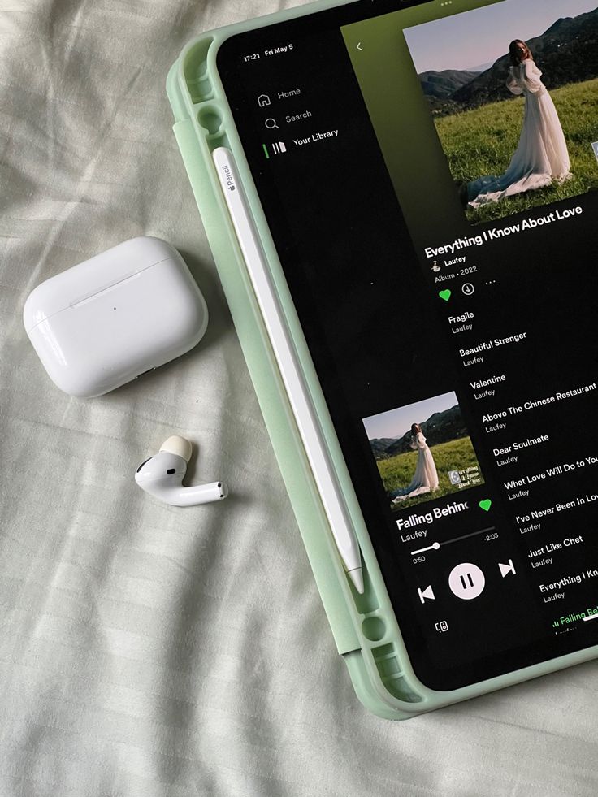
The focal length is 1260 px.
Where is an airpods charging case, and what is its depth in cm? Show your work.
Position in the image: (115, 316)
Endpoints: (37, 353), (193, 280)
Apparent size = sqrt((193 - 37)^2 + (353 - 280)^2) = 172 px
Physical size: about 6.0 cm
Depth = focal length * physical size / apparent size = 1260 * 6.0 / 172 = 44.0 cm
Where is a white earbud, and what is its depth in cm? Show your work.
Position in the image: (173, 475)
Endpoints: (145, 460), (219, 500)
Apparent size = sqrt((219 - 145)^2 + (500 - 460)^2) = 84 px
Physical size: about 3.0 cm
Depth = focal length * physical size / apparent size = 1260 * 3.0 / 84 = 45.0 cm
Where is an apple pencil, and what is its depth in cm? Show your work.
Position in the image: (287, 365)
Endpoints: (218, 147), (361, 592)
Apparent size = sqrt((361 - 218)^2 + (592 - 147)^2) = 467 px
Physical size: about 16.0 cm
Depth = focal length * physical size / apparent size = 1260 * 16.0 / 467 = 43.2 cm
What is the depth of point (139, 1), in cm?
46.7
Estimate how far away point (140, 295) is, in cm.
43.7
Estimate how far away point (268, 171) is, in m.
0.437
